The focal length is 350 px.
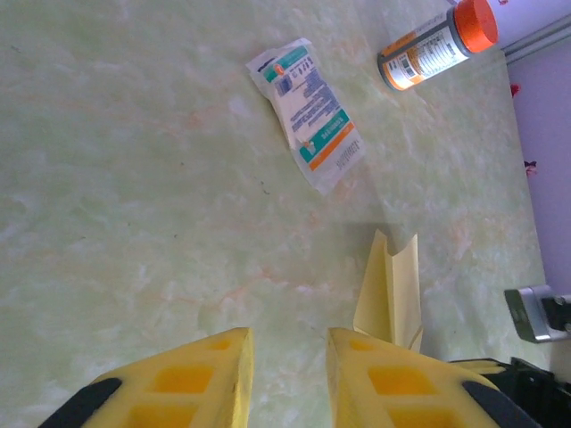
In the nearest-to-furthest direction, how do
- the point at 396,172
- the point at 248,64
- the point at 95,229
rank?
the point at 95,229 < the point at 248,64 < the point at 396,172

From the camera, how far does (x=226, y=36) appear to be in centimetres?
27.2

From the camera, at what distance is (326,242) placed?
300 mm

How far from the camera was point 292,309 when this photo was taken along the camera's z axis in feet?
0.87

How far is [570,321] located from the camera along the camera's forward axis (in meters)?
0.25

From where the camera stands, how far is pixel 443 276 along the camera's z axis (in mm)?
408

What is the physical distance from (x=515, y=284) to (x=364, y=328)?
0.36 metres

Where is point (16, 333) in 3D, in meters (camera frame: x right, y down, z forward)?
(-0.126, 0.057, 0.163)

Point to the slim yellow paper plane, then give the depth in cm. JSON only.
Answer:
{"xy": [397, 295], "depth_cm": 33.5}

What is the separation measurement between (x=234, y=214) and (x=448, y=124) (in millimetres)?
378

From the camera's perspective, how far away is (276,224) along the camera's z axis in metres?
0.27

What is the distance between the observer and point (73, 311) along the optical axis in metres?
0.18

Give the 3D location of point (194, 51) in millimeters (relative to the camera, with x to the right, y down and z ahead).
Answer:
(-66, -117, 252)

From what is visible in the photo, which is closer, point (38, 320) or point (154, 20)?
point (38, 320)

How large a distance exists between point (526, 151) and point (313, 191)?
628 millimetres

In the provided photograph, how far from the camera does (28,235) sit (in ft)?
0.57

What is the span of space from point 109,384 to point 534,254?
72.1 centimetres

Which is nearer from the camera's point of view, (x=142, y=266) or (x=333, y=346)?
(x=333, y=346)
